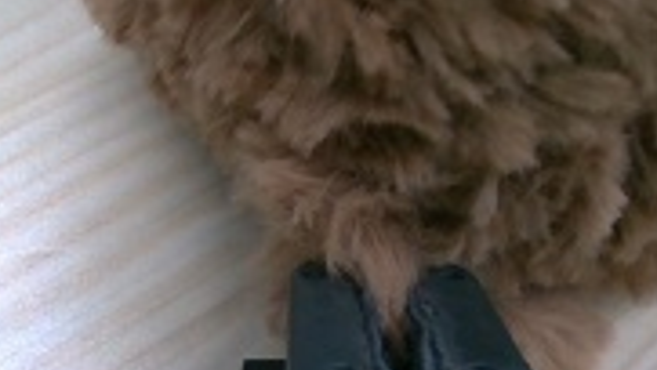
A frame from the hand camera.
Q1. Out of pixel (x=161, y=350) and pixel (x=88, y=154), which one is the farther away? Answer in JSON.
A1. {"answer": "pixel (x=88, y=154)"}

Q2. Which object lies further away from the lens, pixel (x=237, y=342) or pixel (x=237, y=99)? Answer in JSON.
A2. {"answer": "pixel (x=237, y=342)"}

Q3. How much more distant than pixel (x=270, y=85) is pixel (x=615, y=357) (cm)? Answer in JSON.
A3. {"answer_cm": 4.0}

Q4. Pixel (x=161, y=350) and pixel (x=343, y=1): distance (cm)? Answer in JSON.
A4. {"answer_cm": 6.2}

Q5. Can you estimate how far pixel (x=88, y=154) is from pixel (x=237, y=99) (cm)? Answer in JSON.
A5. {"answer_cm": 5.9}

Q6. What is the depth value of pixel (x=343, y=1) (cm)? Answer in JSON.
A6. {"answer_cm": 7.9}

